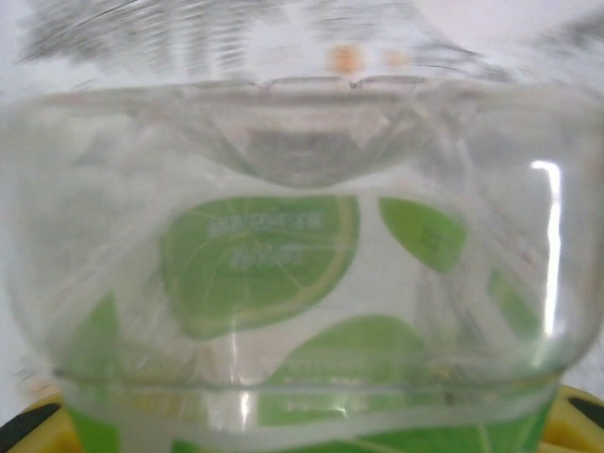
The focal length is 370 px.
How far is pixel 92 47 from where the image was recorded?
0.611 ft

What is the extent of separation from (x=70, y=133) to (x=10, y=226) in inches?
2.03

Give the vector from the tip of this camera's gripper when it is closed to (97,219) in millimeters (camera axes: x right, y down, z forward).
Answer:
(-108, -38, 93)

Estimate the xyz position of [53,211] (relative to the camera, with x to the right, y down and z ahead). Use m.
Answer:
(-0.123, -0.007, 0.177)

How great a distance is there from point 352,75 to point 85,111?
17.1 centimetres

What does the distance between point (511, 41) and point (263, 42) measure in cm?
25.6

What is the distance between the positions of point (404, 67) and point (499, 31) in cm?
7.9

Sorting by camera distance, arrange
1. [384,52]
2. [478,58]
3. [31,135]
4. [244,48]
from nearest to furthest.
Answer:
[31,135], [244,48], [384,52], [478,58]

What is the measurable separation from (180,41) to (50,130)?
0.277 feet

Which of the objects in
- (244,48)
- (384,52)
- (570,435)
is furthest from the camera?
(384,52)

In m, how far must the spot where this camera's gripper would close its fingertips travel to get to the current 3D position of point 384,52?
0.251

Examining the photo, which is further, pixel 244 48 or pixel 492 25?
pixel 492 25

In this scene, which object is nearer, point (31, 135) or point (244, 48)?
point (31, 135)

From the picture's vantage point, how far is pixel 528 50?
35.7 centimetres

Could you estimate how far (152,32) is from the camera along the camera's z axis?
0.199 m

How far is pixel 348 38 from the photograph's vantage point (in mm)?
259

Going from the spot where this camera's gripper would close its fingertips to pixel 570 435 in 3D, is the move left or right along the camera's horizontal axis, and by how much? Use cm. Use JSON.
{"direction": "right", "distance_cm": 3.7}

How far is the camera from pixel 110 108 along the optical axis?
0.621ft

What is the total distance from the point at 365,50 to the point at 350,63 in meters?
0.018

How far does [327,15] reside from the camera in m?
0.251

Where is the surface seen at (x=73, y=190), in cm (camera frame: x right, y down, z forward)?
(-11.5, -1.8, 18.1)

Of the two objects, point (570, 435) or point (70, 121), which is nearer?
point (570, 435)

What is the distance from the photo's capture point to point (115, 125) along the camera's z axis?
19.0 centimetres

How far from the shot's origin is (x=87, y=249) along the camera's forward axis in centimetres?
18.4

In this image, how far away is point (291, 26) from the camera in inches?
9.38

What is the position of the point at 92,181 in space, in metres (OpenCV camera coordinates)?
(-0.108, -0.023, 0.185)
